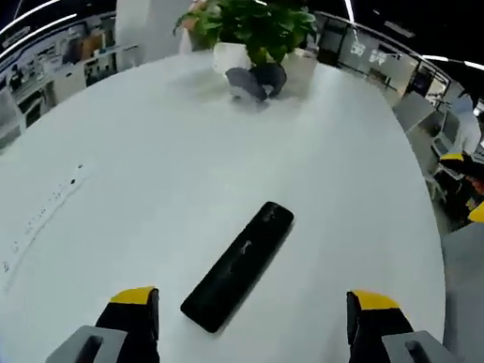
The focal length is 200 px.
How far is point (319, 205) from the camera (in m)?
0.253
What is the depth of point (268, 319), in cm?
15.5
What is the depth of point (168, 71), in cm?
57.6
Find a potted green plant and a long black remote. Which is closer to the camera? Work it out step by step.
Potted green plant: at (263, 31), depth: about 36.3 cm
Long black remote: at (228, 281), depth: about 16.4 cm
Depths: 16.4 < 36.3
Answer: long black remote
